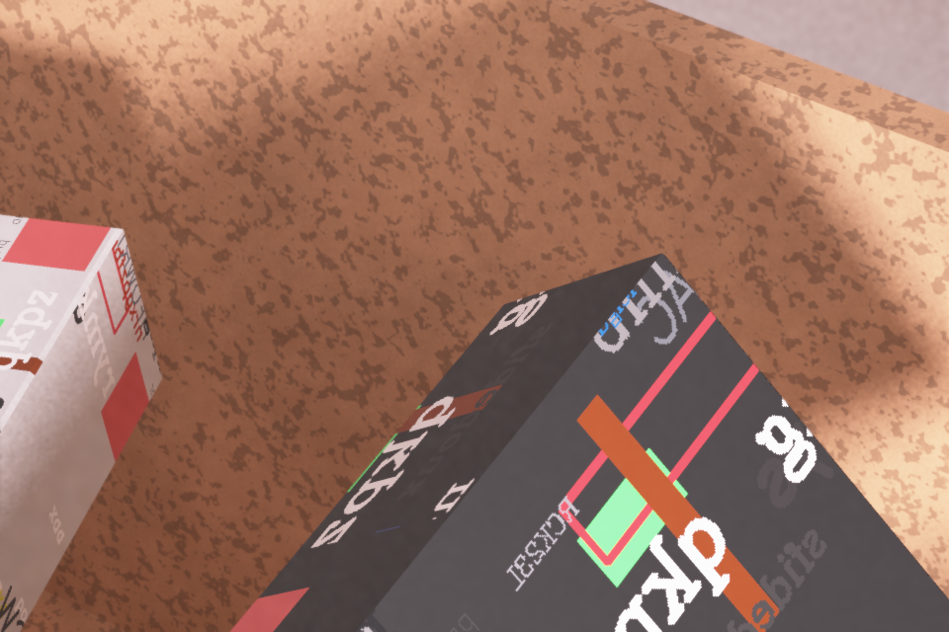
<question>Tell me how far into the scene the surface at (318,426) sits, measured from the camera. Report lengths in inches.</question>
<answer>27.0 inches</answer>
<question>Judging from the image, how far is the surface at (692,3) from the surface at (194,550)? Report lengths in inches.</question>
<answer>13.5 inches</answer>
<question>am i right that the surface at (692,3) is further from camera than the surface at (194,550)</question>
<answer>Yep</answer>
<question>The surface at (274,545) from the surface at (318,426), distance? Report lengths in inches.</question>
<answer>1.7 inches</answer>
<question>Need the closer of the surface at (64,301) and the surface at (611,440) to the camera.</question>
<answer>The surface at (611,440)</answer>
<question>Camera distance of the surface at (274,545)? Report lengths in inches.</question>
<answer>28.2 inches</answer>
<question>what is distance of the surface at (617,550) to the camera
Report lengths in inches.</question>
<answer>16.6 inches</answer>
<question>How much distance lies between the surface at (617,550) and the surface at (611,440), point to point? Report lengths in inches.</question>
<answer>0.6 inches</answer>
